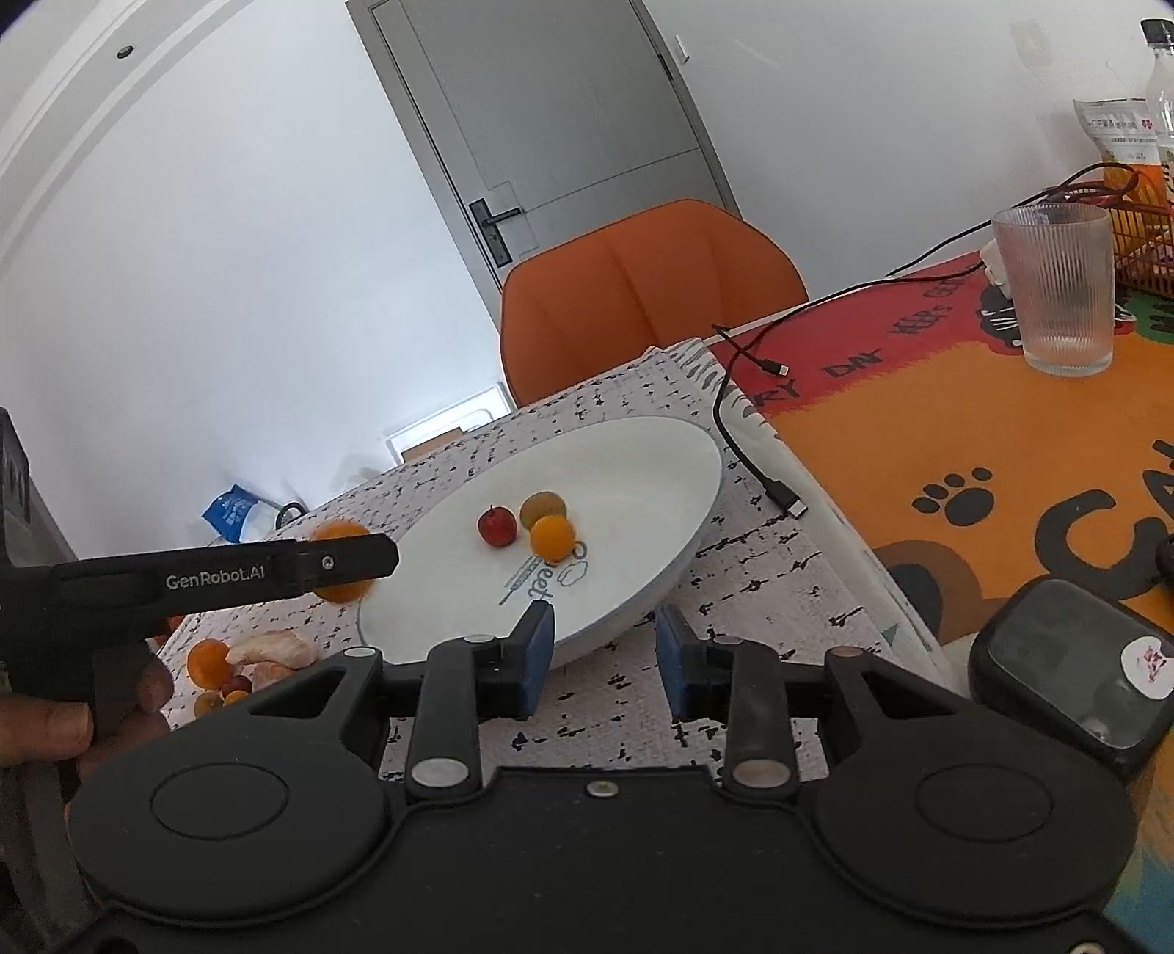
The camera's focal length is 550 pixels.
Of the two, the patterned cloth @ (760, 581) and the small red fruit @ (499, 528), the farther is the small red fruit.
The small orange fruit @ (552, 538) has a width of 2.5 cm.
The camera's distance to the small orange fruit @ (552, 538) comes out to 28.7 cm.
